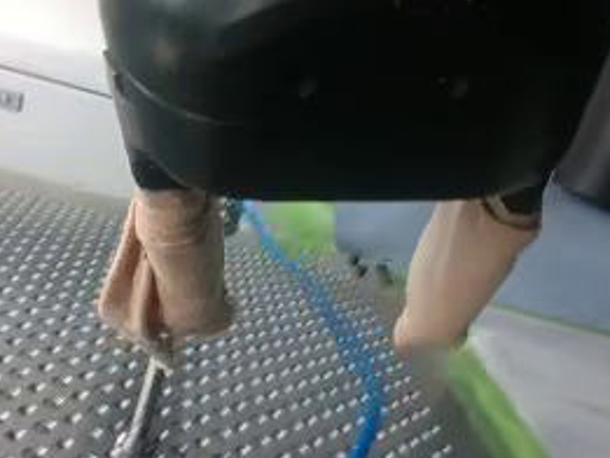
The depth of the surface at (269, 456) is 0.340 m.
The z-distance from the camera to the thin post at (141, 414) is 0.304 m.
Measured from the camera, the surface at (246, 230) is 0.695 m away.
The camera sees the surface at (552, 433) at a depth of 0.481 m.
Measured from the camera, the surface at (391, 424) is 0.412 m away.
The thin post at (141, 414) and the surface at (552, 433) sit about 0.302 m from each other.
The actual distance between the surface at (78, 456) and the surface at (246, 230) is close to 0.414 m.
A string stretched from the surface at (274, 314) to the surface at (391, 424) would measure 0.134 m.
